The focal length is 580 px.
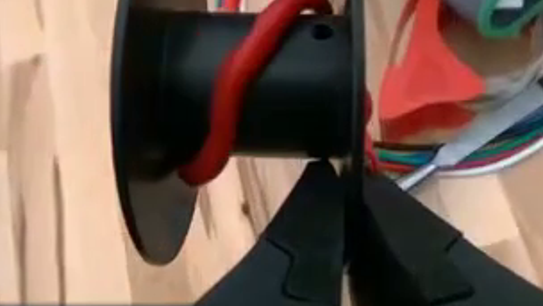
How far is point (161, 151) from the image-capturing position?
112 millimetres

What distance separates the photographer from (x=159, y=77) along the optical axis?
0.110 meters

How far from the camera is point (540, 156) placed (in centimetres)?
37.4

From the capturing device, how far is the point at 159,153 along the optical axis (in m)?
0.111

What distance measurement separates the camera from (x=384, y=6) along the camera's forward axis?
0.421 m

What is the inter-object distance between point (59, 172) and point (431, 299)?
43.1 cm

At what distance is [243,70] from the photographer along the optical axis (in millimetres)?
108

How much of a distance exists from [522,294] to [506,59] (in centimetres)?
32.3

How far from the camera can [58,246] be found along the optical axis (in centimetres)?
44.1

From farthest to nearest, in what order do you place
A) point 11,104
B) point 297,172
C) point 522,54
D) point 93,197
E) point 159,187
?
point 11,104, point 93,197, point 297,172, point 522,54, point 159,187

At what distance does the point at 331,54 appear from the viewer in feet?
0.360

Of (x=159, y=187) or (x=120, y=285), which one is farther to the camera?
(x=120, y=285)

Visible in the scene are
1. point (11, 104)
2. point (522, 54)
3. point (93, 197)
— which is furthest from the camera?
point (11, 104)

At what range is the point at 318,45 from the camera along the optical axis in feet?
0.364

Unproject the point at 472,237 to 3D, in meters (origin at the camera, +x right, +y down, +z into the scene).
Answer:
(0.129, 0.053, 0.375)

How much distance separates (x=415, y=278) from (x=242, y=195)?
35.3 cm

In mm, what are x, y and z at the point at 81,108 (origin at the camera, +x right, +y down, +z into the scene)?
(-151, -36, 463)

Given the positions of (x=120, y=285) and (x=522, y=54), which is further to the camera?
(x=120, y=285)

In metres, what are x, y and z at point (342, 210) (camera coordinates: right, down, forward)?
(0.010, 0.008, 0.084)

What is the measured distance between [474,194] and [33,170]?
33.0 cm

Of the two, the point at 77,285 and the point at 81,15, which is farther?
the point at 81,15

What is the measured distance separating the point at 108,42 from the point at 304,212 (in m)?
0.425

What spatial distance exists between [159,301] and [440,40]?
0.844ft
